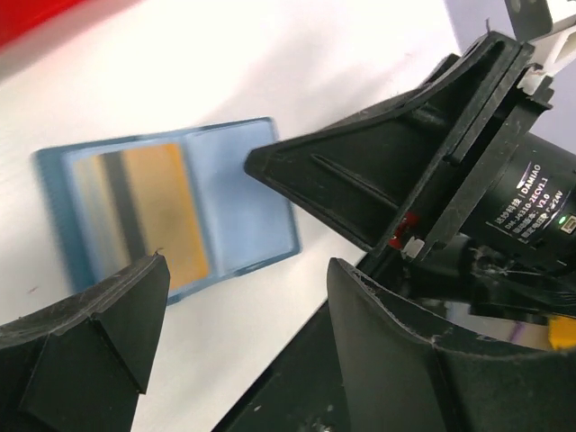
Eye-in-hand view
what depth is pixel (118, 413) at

9.7 centimeters

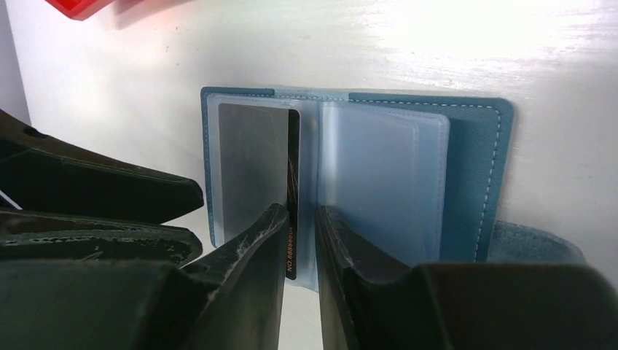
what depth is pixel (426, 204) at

11.2 centimeters

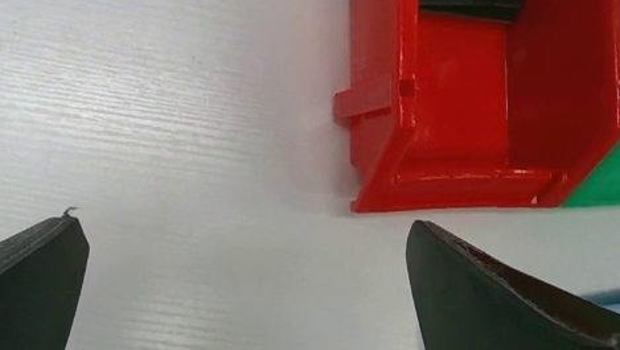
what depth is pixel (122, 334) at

27.7 centimeters

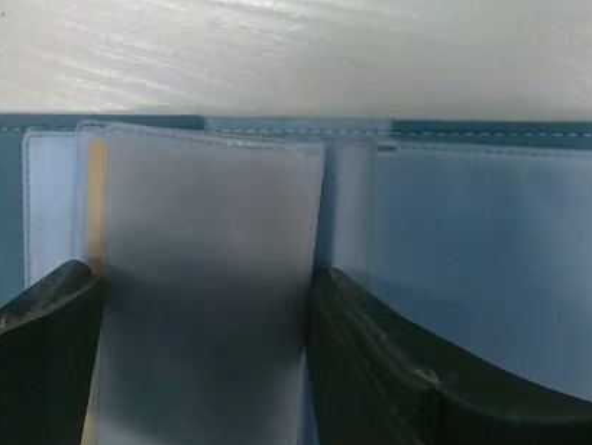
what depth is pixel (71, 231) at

15.1 centimeters

